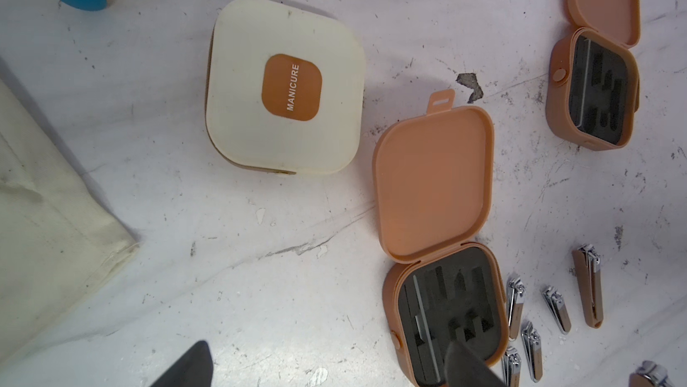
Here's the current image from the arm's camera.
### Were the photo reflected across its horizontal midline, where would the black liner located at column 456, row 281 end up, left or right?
right

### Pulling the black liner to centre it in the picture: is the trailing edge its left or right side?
right

